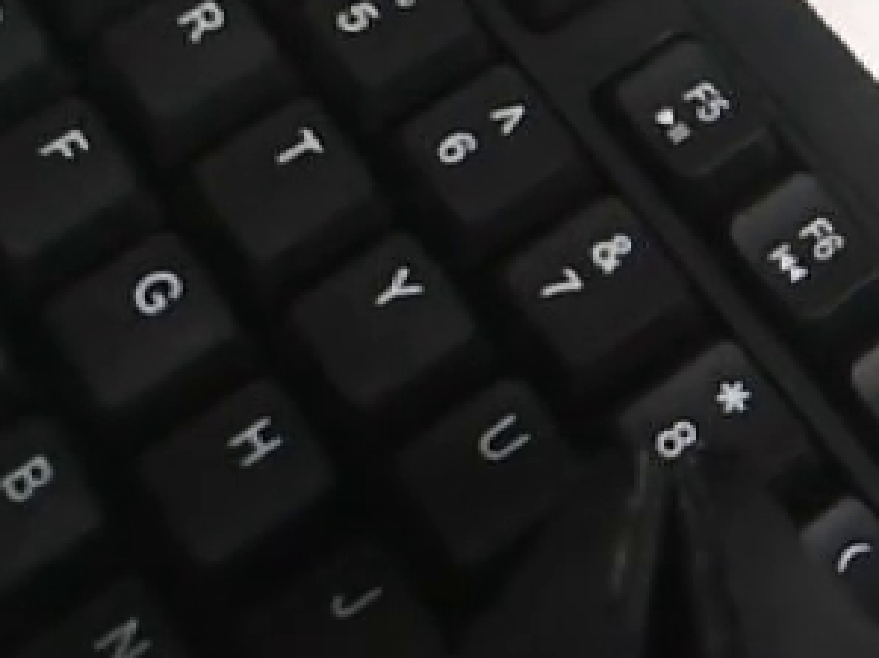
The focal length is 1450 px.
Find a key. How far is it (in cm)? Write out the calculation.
Position in the image: (494, 160)
Edge pixels: (451, 94), (537, 225)
Span in the image = sqrt((537 - 451)**2 + (225 - 94)**2) = 157 px
True span ~ 1.7 cm
Distance from the camera = focal length * true span / span in the image = 1450 * 1.7 / 157 = 15.7 cm
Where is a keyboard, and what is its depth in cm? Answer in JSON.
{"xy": [266, 134], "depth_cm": 15.0}
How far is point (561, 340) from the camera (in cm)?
14.1
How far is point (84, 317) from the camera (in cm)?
14.3
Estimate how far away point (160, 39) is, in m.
0.154
